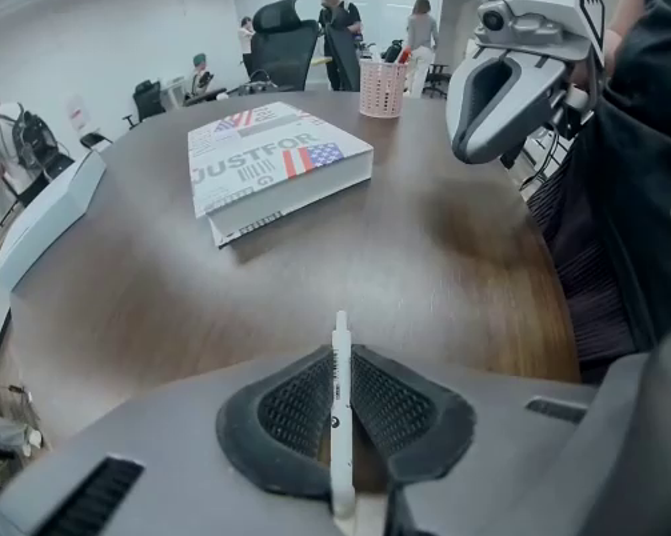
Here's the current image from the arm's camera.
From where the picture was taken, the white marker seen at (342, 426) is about 98 mm away.
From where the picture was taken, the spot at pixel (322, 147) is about 183 mm away.
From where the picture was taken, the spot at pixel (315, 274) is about 152 mm away.
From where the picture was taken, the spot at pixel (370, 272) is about 151 mm away.
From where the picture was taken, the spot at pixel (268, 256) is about 161 mm away.
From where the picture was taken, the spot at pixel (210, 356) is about 121 mm away.
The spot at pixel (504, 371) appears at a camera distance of 106 mm.
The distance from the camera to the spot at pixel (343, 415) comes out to 101 mm.
